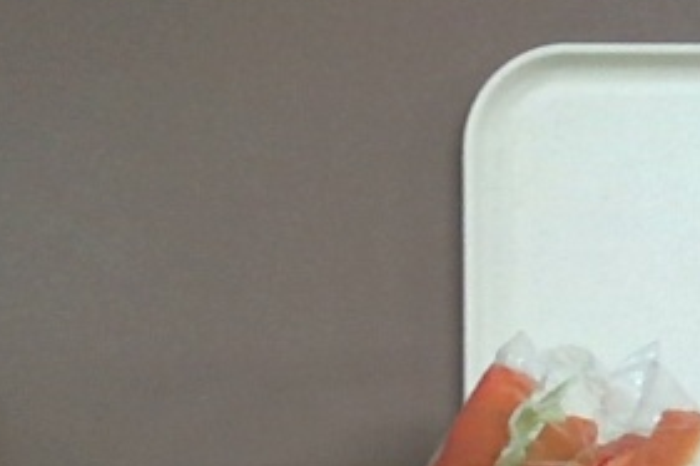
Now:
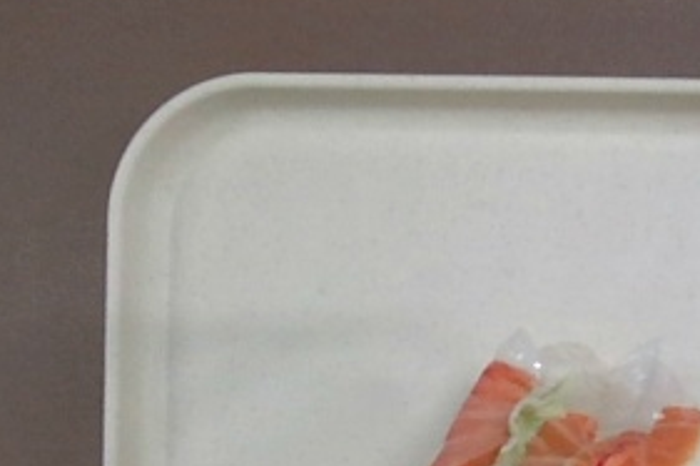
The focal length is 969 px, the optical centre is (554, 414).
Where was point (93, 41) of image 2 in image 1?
[433, 19]
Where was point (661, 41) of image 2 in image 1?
out of view
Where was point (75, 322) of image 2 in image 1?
[427, 224]
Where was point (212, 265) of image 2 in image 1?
[527, 181]
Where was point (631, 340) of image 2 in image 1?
out of view
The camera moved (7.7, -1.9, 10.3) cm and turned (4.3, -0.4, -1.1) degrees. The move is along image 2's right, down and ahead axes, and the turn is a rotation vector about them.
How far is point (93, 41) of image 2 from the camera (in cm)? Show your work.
Match in image 1: (433, 19)
Lens distortion: small
With the camera's turn undone = (433, 19) rotated by (-4.3, 0.4, 1.1) degrees = (450, 100)
Parallax in x = 450 - 93 = 357 px
Pixels from centre = 450 - 554 = -104 px
Depth = (focal length × move right - pixels from centre × move ahead) / parallax = (969 × 7.7 - (-104) × 10.3) / 357 = (7461.3 - (-1071.2)) / 357 = 8532.5 / 357 = 23.9 cm
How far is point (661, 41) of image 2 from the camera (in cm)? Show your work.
Match in image 1: out of view, so can't triangulate
Depth ≈ 23.3 cm
